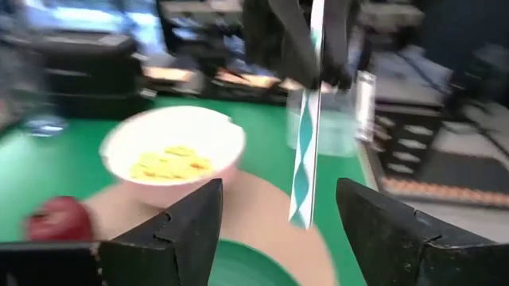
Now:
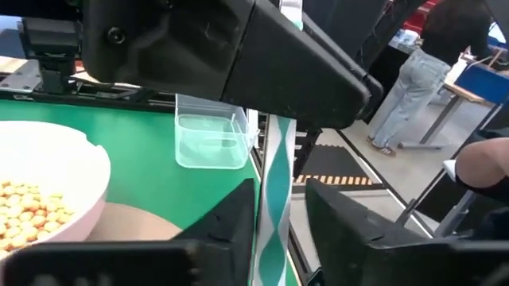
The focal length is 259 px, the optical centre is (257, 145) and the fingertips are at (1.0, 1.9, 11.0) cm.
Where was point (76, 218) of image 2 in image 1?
[212, 174]
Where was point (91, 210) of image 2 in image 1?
[223, 170]
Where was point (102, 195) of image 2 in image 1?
[234, 160]
